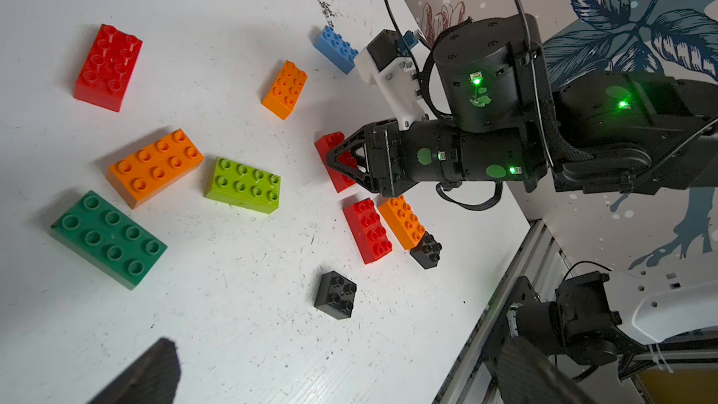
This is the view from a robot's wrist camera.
Is the dark green brick at (94, 229) left of the claw? Yes
which way does the dark green brick at (94, 229) move in the image to get to the small black square brick at (335, 291), up or down? Down
Judging by the picture, is the orange brick at (147, 172) right of the gripper or left of it? Left
